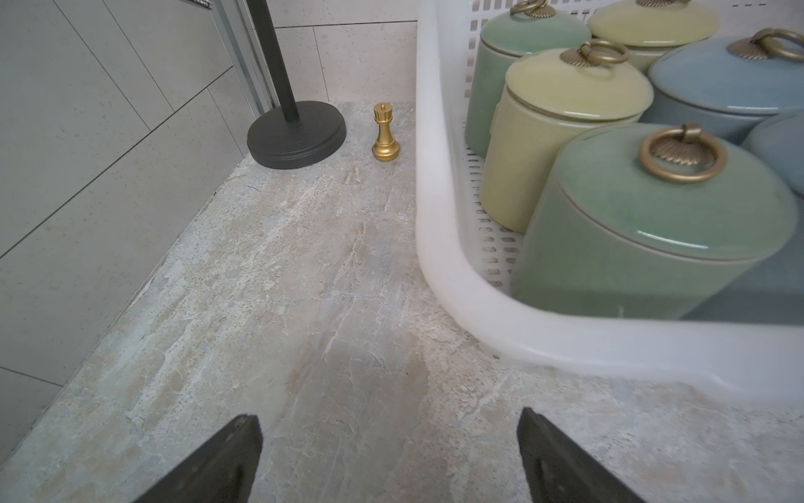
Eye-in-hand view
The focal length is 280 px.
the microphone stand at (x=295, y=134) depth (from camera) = 30.5 centimetres.
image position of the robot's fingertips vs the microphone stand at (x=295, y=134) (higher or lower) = Lower.
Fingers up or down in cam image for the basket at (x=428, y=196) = Up.
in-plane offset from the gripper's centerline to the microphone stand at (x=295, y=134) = 10.4 centimetres left and 6.5 centimetres up.
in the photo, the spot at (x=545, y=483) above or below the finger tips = Below.
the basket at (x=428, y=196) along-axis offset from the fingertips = 3.4 centimetres.
